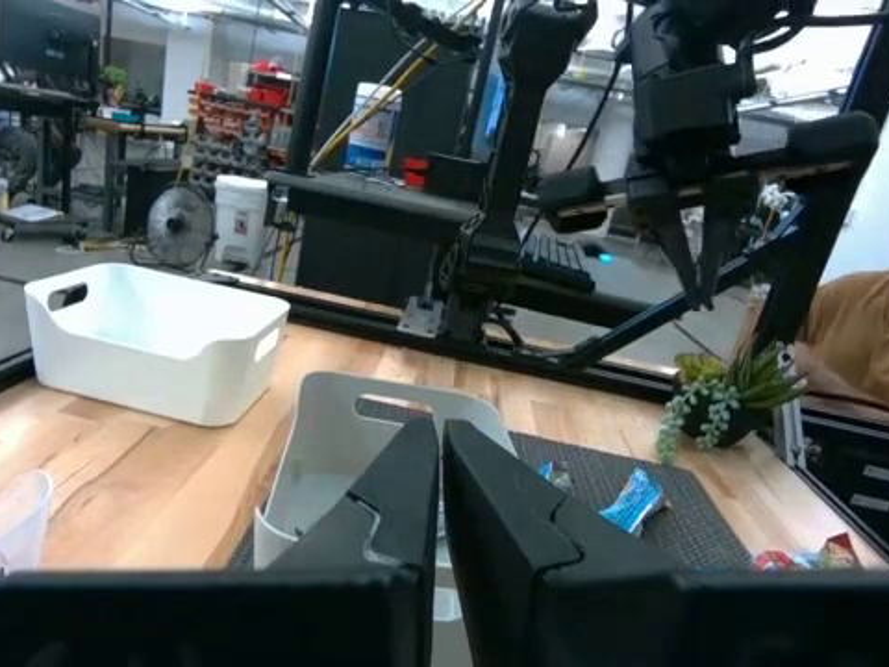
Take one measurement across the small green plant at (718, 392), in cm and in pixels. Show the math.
Actual size ≈ 16.1 cm
Edge pixels: (665, 412), (787, 368)
Size in the image = sqrt((787 - 665)^2 + (412 - 368)^2) = 130 px
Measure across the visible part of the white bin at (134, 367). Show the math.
Actual size ≈ 24.5 cm
Edge pixels: (29, 313), (270, 369)
Size in the image = sqrt((270 - 29)^2 + (369 - 313)^2) = 247 px
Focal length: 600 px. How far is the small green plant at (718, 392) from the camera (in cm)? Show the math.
Distance = focal length * actual size / size in the image = 600 * 16.1 / 130 = 74.3 cm
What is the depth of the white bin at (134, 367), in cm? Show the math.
Distance = focal length * actual size / size in the image = 600 * 24.5 / 247 = 59.5 cm
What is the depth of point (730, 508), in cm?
63.2
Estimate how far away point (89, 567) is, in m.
0.390
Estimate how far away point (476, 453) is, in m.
0.089
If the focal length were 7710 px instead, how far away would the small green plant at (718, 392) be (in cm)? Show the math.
Distance = focal length * actual size / size in the image = 7710 * 16.1 / 130 = 954.9 cm
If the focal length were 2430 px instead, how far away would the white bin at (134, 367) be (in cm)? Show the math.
Distance = focal length * actual size / size in the image = 2430 * 24.5 / 247 = 241.0 cm
